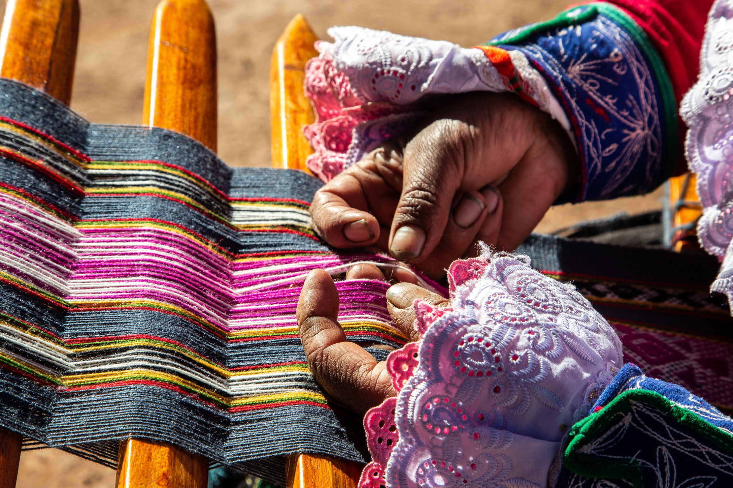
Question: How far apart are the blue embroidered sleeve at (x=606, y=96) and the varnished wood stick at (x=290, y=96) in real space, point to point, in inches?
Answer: roughly 5.6 inches

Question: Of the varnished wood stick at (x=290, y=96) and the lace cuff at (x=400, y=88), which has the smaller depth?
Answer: The lace cuff, I think.

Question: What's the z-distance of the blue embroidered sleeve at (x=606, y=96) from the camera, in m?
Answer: It's 0.394 meters away.

